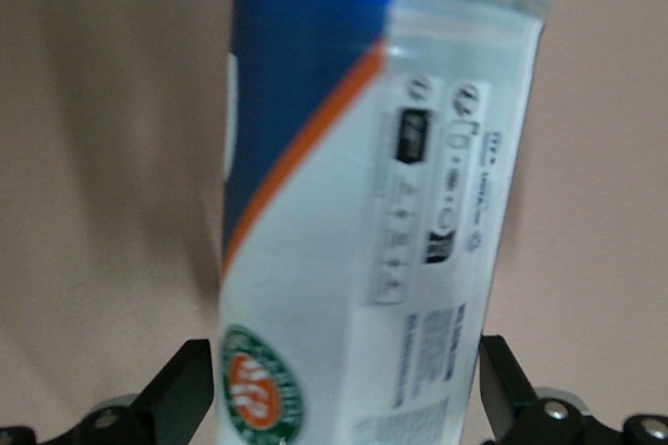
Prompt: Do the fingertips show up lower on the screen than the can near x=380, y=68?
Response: yes

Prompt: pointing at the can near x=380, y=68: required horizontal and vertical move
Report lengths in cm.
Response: right by 1.1 / up by 9.0

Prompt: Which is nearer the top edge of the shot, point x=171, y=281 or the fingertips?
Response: point x=171, y=281

